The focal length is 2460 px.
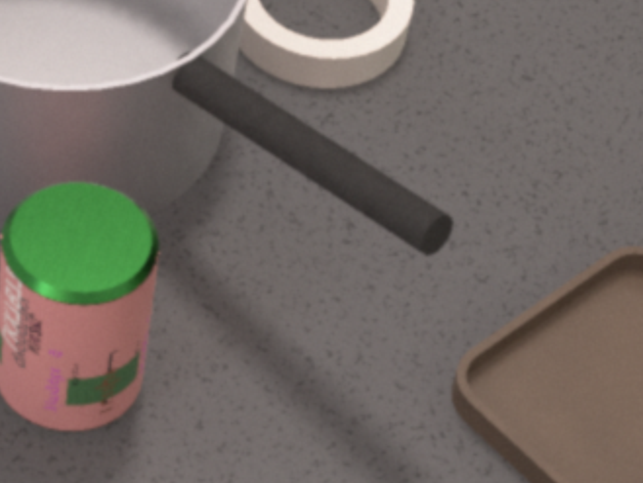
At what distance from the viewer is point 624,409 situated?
125.8cm

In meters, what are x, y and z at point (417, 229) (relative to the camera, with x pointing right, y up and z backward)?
(0.044, 0.005, -1.134)

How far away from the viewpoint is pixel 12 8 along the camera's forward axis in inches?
54.28

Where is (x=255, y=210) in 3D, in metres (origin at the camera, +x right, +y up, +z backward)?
(-0.035, 0.017, -1.314)

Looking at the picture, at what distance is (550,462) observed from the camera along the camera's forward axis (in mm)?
1230

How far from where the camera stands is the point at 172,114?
1.244 meters

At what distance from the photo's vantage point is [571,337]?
128.3cm

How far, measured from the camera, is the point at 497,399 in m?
1.251

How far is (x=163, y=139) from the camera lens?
1.255 metres

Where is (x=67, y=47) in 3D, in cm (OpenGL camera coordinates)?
(-14.1, 10.8, -136.5)

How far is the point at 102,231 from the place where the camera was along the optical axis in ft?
3.764

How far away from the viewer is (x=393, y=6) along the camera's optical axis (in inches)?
54.76
